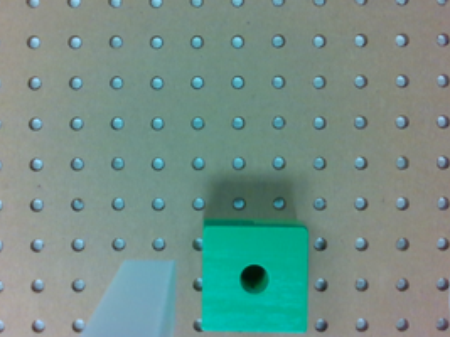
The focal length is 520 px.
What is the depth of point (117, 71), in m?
0.325
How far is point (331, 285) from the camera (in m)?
0.326
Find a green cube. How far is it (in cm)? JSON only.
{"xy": [253, 258], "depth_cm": 29.7}
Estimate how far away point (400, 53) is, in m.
0.324
